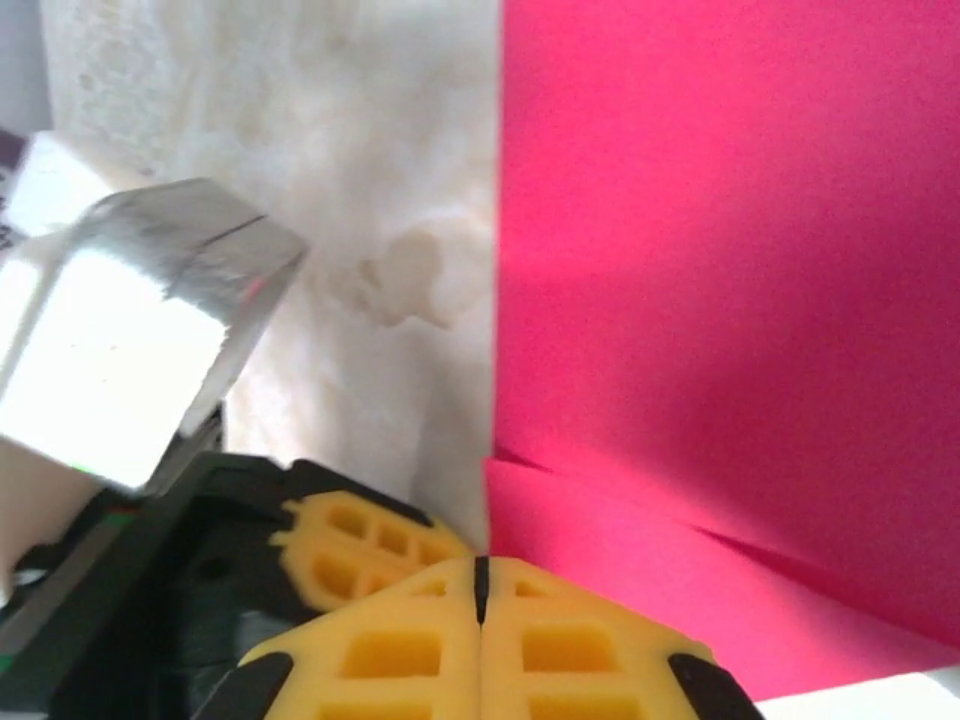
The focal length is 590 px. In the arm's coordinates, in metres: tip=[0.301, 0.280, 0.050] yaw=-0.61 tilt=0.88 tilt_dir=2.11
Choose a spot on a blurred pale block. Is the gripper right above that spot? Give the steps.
Blurred pale block: pixel (135, 330)
Spot straight below the gripper: (627, 522)
Gap right in the image ≈ -0.030 m
Gap up in the image ≈ 0.041 m
Image right, in the arm's axes = (cos(yaw), sin(yaw)) = (cos(-0.61), sin(-0.61)) = (0.820, -0.573)
Image up, in the arm's axes = (-sin(yaw), cos(yaw)) = (0.573, 0.820)
Move = gap right * image right + gap up * image up = -0.030 * (0.820, -0.573) + 0.041 * (0.573, 0.820) = (-0.001, 0.051) m
New position = tip + move = (0.301, 0.280) + (-0.001, 0.051) = (0.300, 0.331) m
Length of the move = sqrt((-0.001)^2 + 0.051^2) = 0.051 m
Lined up (within 0.02 m)? 0.051 >= 0.02, so no
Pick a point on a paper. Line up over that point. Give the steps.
Paper: pixel (720, 240)
Spot straight below the gripper: (627, 522)
Gap right in the image ≈ 0.016 m
Gap up in the image ≈ 0.055 m
Image right, in the arm's axes = (cos(yaw), sin(yaw)) = (cos(-0.61), sin(-0.61)) = (0.820, -0.573)
Image up, in the arm's axes = (-sin(yaw), cos(yaw)) = (0.573, 0.820)
Move = gap right * image right + gap up * image up = 0.016 * (0.820, -0.573) + 0.055 * (0.573, 0.820) = (0.045, 0.036) m
New position = tip + move = (0.301, 0.280) + (0.045, 0.036) = (0.346, 0.316) m
Length of the move = sqrt(0.045^2 + 0.036^2) = 0.058 m
Lined up to begin with (within 0.02 m)? 0.058 >= 0.02, so no
